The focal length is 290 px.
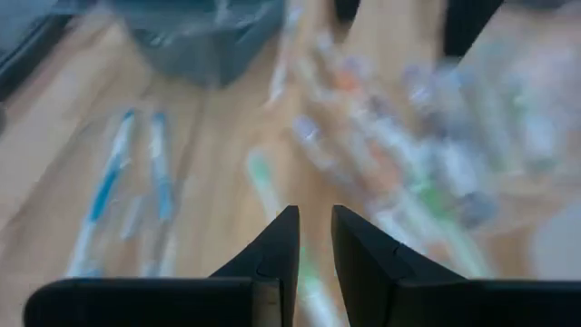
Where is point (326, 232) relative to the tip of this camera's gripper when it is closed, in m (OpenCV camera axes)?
(0.018, 0.035, 0.131)

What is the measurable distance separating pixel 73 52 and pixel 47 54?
2.9 cm

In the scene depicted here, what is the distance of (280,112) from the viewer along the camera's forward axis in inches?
12.22

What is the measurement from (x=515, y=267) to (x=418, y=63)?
0.245 metres

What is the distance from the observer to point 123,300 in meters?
0.034

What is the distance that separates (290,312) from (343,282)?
0.073 feet

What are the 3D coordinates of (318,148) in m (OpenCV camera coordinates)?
(0.025, -0.017, 0.285)

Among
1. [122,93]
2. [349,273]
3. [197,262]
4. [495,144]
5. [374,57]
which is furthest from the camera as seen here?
[374,57]

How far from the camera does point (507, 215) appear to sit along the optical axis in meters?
0.251

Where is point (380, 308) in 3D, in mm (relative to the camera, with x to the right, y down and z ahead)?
(19, 31, 63)

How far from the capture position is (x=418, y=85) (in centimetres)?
33.7

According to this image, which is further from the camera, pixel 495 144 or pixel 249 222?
pixel 495 144

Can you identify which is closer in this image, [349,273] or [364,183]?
[349,273]

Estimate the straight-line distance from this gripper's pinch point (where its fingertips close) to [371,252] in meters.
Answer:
0.042

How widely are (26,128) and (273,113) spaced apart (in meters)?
0.247

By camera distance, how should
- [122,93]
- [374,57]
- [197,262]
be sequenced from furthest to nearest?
[374,57]
[122,93]
[197,262]

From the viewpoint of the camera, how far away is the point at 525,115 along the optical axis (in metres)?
0.304

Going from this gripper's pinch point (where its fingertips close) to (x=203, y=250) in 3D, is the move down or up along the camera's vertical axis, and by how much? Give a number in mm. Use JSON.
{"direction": "down", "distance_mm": 47}

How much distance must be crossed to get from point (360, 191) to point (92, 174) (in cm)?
24.1

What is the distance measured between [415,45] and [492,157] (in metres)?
0.181

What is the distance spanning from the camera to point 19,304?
0.677ft

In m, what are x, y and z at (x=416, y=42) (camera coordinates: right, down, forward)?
(0.162, -0.162, 0.382)

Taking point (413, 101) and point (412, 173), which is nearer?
point (412, 173)

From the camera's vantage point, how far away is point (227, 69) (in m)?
0.313

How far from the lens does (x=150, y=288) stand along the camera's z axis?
0.110 ft

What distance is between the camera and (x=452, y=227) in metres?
0.234

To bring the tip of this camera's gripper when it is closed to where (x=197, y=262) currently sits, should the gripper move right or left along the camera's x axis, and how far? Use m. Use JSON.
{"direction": "left", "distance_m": 0.083}
